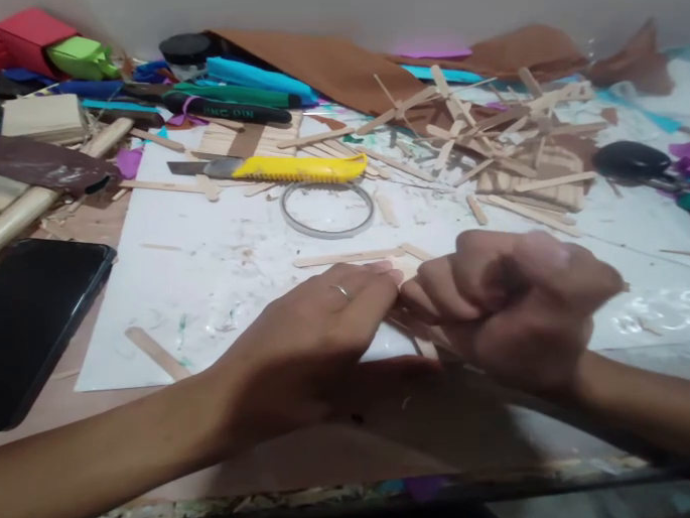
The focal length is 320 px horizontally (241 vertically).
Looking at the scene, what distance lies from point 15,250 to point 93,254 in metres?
0.064

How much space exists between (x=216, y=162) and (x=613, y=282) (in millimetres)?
304

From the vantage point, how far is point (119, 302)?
0.235 meters

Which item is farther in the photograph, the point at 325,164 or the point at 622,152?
the point at 622,152

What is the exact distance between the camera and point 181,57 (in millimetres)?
324

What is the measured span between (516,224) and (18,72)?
593mm

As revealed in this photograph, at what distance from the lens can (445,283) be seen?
5.76 inches

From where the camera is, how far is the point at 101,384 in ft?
0.669

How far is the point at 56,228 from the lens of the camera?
26.7 centimetres

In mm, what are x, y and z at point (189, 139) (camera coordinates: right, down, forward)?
(-156, -160, 313)

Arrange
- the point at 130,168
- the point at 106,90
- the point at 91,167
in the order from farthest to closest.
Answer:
the point at 106,90 > the point at 130,168 > the point at 91,167

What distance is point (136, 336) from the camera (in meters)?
0.222

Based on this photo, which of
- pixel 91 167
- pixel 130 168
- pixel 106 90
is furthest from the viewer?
pixel 106 90

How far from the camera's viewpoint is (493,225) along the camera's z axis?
0.963 ft

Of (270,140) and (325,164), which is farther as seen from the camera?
(270,140)

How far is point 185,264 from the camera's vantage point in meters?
0.254

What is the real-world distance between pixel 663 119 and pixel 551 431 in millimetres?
459

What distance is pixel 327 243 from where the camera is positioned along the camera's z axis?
0.890 feet

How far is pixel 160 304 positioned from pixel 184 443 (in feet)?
0.413

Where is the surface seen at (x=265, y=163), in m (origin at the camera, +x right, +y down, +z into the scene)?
(-0.071, -0.114, 0.282)

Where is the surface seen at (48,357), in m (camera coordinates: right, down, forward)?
(-0.195, 0.086, 0.210)

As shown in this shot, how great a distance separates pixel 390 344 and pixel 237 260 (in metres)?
0.146
